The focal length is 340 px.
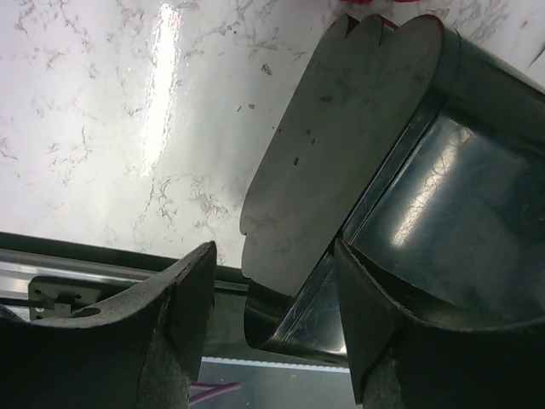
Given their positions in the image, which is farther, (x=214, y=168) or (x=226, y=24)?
(x=214, y=168)

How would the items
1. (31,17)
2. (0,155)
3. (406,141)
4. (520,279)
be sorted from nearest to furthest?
(406,141), (520,279), (31,17), (0,155)

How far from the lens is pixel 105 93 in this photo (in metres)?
0.278

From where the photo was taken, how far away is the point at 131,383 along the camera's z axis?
6.6 cm

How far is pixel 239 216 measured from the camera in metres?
0.355

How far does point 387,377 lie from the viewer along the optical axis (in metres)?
0.079

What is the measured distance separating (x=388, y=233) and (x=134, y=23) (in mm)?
247

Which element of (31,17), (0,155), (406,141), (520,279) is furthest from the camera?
(0,155)

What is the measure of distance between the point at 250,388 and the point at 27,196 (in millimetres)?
393

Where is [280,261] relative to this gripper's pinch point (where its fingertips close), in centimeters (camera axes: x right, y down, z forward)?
(0.3, 1.3, 4.3)

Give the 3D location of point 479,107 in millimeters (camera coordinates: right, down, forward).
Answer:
(79, -38, 130)

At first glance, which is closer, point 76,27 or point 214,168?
point 76,27

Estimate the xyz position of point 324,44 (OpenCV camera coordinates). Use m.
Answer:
(0.037, -0.128, 0.265)

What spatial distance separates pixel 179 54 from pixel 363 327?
25.7 cm

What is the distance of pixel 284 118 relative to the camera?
0.298 m

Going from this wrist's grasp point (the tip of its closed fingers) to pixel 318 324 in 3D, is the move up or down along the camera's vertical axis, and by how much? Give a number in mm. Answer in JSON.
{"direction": "down", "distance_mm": 41}

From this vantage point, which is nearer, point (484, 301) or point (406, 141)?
point (406, 141)

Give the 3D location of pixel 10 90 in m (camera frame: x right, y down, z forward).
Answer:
(-0.217, -0.093, 0.269)

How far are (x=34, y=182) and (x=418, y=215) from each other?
0.333 meters

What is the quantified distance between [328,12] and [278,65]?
57 mm

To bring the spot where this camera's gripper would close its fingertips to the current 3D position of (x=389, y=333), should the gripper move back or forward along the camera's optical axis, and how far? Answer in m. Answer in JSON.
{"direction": "back", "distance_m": 0.072}

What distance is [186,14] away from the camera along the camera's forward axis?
0.258 metres

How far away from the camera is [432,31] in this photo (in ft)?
0.437

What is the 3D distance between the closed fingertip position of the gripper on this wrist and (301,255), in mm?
27

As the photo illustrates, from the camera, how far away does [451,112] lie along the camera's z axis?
0.417 feet

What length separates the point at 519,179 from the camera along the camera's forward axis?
147 millimetres

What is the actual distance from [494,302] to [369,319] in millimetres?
127
